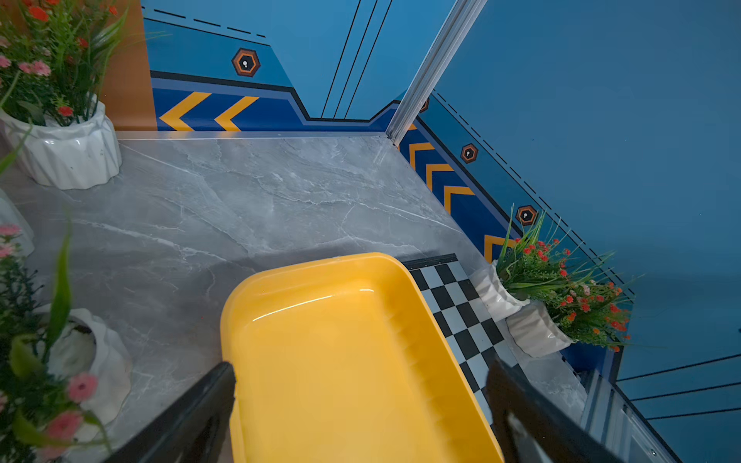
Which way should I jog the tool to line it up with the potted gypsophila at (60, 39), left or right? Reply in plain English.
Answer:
I'd say left.
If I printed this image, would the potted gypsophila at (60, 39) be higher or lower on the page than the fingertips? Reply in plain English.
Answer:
The potted gypsophila at (60, 39) is higher in the image.
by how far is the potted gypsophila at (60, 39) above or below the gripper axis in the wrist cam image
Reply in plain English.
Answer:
Go 12.4 cm up.
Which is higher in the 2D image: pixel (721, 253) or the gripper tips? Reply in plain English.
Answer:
In the 2D image, pixel (721, 253) appears higher than the gripper tips.
